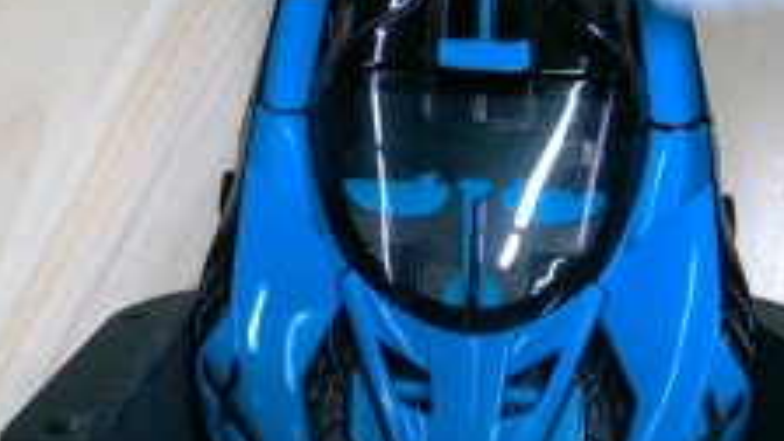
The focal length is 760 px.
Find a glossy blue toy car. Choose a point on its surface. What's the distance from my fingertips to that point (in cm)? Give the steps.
Where the fingertips would meet: pixel (453, 341), depth ≈ 11.4 cm
Glossy blue toy car: pixel (474, 299), depth ≈ 7.9 cm
Forward = object depth - fingertip depth = 7.9 - 11.4 = -3.5 cm
Right of the fingertips ≈ -0.1 cm
Down from the fingertips ≈ -0.7 cm
Straight-line distance = √(forward² + right² + down²) = √((-3.5)² + (-0.1)² + (-0.7)²) = 3.6 cm
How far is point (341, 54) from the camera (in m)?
0.089
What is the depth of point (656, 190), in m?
0.082
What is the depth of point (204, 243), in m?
0.123
